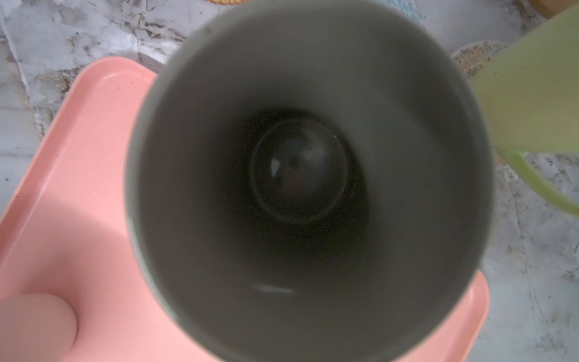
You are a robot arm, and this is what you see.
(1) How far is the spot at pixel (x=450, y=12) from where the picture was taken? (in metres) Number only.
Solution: 0.199
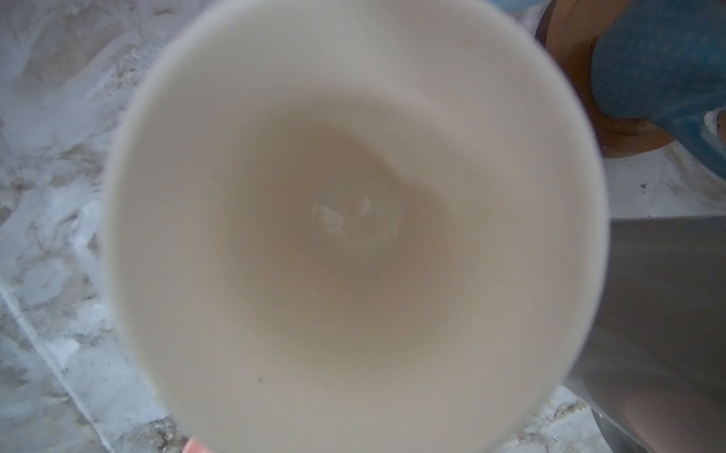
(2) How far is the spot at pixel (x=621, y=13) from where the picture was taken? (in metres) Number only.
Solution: 0.136
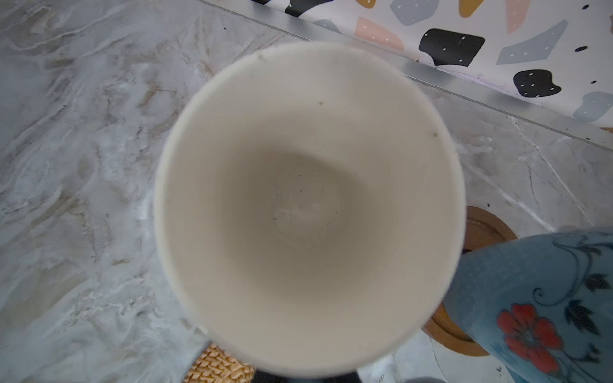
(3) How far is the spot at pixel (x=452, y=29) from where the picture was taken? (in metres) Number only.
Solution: 0.204
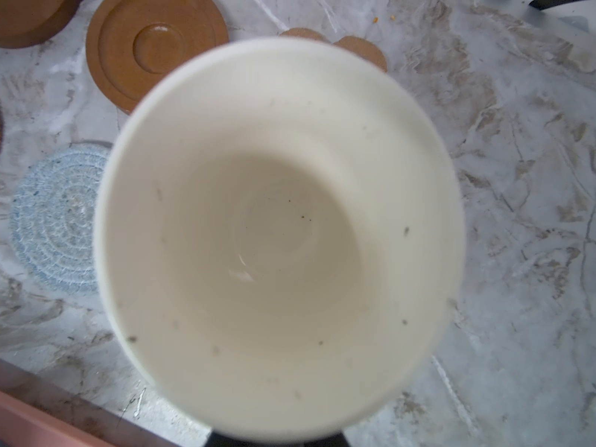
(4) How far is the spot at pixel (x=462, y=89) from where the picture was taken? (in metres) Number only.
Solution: 0.226
